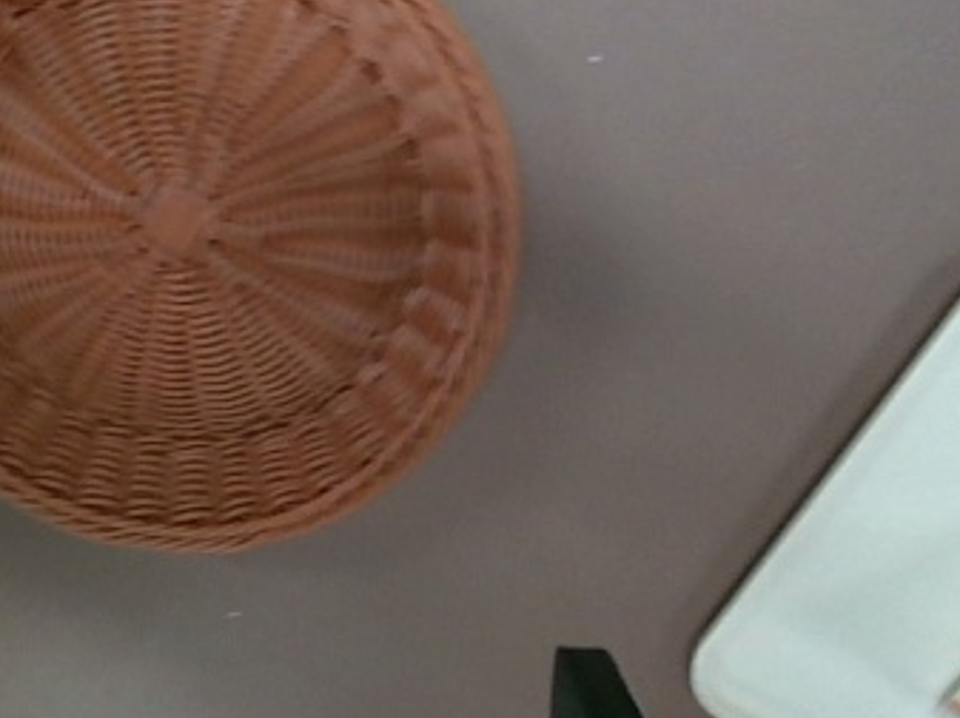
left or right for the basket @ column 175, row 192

left

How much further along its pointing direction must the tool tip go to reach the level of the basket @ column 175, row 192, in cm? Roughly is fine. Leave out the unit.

34

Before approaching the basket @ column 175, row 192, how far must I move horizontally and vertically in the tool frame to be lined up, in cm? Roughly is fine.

5 to the left / 5 up

